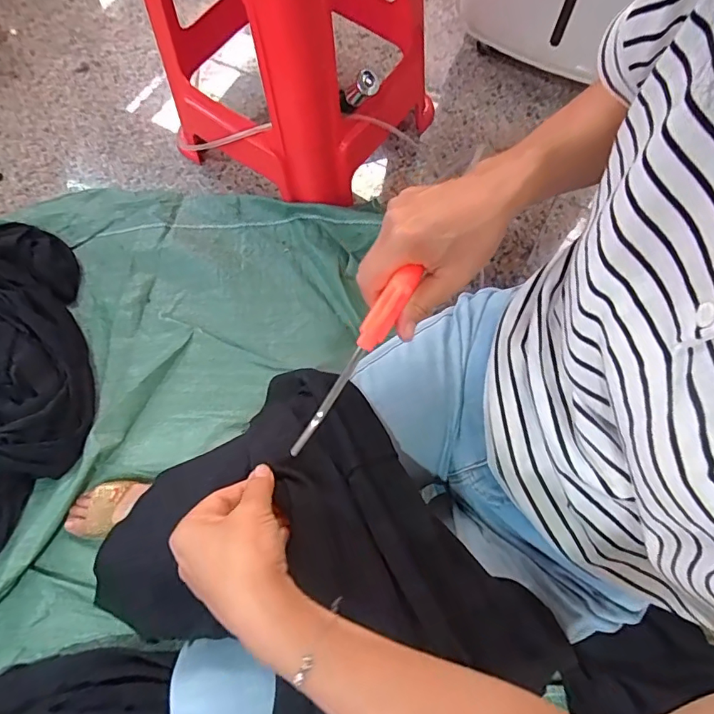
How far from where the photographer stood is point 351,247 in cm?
89.5

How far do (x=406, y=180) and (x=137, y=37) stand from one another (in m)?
0.73

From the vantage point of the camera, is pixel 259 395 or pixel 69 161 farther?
pixel 69 161

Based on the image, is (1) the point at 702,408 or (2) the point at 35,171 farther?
(2) the point at 35,171

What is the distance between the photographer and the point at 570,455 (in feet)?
1.12

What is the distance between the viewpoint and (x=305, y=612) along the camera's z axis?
281 mm

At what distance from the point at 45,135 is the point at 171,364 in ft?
2.02

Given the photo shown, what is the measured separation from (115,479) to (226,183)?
2.025 feet

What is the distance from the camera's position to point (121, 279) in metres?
0.92

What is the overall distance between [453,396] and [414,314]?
0.14 meters

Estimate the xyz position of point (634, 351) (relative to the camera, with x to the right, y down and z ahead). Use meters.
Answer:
(0.164, -0.004, 0.282)

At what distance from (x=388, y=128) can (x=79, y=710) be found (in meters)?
1.03

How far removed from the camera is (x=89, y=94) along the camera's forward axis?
105.8 cm

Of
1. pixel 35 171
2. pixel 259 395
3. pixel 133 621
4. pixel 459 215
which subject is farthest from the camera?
pixel 35 171

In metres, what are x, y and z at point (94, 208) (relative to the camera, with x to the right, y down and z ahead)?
(-0.531, -0.300, 0.967)

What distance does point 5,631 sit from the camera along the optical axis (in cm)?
73.6

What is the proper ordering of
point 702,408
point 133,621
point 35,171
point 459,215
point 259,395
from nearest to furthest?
point 702,408, point 459,215, point 133,621, point 259,395, point 35,171

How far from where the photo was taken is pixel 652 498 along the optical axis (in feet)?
0.90

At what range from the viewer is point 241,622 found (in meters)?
0.27

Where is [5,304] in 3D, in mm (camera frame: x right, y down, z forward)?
(-597, -90, 810)

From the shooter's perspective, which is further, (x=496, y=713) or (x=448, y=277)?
(x=448, y=277)

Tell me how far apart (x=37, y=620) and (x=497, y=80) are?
1.35m

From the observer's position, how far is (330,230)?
2.972 feet
